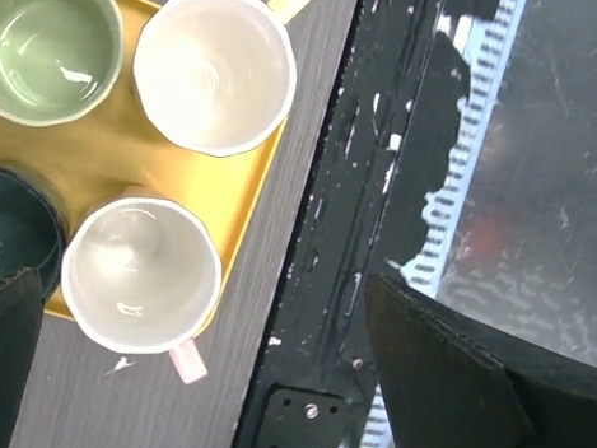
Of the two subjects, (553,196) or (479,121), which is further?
(553,196)

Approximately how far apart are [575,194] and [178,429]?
1.243ft

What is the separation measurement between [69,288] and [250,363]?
198mm

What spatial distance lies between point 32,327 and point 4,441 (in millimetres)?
28

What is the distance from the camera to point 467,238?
0.471 m

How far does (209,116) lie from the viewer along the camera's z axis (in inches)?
11.73

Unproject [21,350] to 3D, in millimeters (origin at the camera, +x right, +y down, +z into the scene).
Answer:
(-67, 31, 124)

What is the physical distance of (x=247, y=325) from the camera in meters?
0.423

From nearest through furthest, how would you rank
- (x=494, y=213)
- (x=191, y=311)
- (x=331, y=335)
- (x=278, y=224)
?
(x=191, y=311), (x=278, y=224), (x=331, y=335), (x=494, y=213)

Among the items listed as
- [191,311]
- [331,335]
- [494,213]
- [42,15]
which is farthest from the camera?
[494,213]

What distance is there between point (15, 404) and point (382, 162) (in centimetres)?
35.0

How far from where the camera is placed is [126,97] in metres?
0.364

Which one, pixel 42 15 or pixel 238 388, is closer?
pixel 42 15

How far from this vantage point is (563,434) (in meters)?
0.072

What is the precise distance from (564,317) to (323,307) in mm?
221

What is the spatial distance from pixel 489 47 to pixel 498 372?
1.351 feet

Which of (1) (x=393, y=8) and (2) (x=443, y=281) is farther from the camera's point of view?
(2) (x=443, y=281)

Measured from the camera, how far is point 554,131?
48.2 cm

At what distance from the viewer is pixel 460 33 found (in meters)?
0.439

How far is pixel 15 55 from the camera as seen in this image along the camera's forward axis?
33.2 centimetres

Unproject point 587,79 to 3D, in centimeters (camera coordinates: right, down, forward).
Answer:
(23.1, -11.7, 48.4)

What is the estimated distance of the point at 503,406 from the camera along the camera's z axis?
3.35 inches

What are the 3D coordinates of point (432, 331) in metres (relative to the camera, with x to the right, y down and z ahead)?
(0.025, 0.020, 0.109)
